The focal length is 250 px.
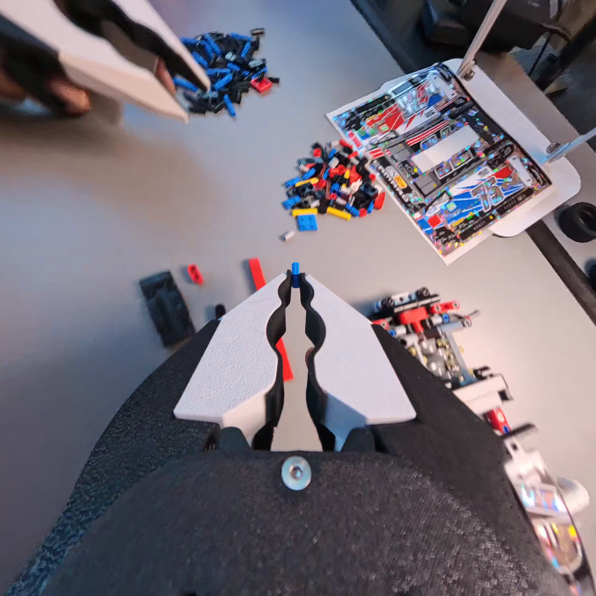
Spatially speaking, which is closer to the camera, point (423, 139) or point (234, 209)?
point (234, 209)

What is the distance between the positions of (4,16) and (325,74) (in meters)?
0.269

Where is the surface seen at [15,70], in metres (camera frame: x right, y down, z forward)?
(-0.169, -0.136, 0.150)

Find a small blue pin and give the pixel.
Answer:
[294,270]

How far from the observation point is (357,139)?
0.875 feet

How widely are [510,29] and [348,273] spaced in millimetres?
382

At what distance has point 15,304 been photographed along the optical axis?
0.180 metres

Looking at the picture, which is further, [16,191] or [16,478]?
[16,191]

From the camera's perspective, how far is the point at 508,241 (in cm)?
25.8

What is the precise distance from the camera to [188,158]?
234mm

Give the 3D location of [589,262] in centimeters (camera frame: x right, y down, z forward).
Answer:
(31.0, -3.8, 26.6)

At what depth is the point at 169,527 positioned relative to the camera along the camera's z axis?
0.043m

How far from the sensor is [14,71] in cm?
15.0

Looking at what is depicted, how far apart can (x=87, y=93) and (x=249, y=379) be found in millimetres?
218

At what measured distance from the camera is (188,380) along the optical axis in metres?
0.073

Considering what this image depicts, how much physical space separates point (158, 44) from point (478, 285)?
31.4cm

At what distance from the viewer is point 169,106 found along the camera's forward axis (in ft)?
0.531

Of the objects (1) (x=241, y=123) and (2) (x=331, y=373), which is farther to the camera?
(1) (x=241, y=123)
